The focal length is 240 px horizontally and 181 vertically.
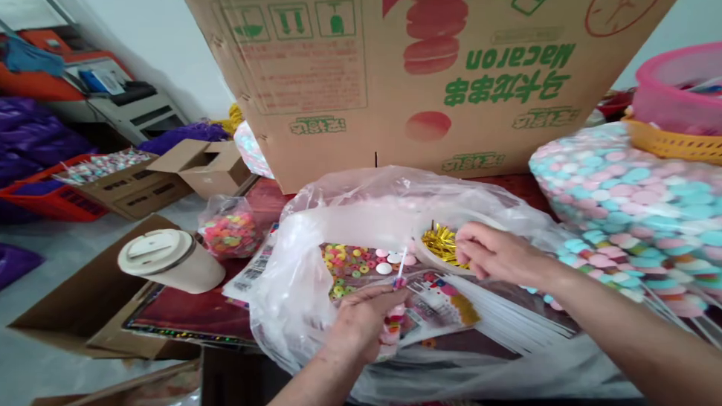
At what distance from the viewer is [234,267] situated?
43.7 centimetres

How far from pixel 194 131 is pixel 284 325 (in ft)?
7.13

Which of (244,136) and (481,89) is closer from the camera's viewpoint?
(481,89)

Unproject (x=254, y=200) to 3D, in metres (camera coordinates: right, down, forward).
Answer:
(-0.274, -0.010, 0.610)

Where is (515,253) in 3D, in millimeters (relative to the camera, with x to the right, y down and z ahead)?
(155, 67, 237)

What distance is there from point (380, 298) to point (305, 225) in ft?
0.45

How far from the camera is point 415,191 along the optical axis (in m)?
0.47

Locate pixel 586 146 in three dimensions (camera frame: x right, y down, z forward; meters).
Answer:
(0.457, -0.151, 0.481)

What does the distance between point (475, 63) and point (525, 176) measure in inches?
16.61

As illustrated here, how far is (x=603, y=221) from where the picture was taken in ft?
1.32

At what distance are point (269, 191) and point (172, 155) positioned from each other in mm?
1232

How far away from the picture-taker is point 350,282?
39.9cm

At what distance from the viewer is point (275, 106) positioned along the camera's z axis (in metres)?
0.43

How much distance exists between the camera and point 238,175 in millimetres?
1356

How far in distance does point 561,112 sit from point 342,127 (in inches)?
18.32

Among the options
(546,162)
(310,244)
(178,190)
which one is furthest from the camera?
(178,190)

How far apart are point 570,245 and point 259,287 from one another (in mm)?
483

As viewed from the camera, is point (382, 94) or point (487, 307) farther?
point (382, 94)

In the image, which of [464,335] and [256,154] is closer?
[464,335]

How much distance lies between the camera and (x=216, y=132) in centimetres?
188.1

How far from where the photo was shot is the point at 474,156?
0.58 m

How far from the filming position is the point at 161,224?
862mm

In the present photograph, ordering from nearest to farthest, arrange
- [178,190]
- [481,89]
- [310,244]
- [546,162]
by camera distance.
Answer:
[310,244] < [481,89] < [546,162] < [178,190]
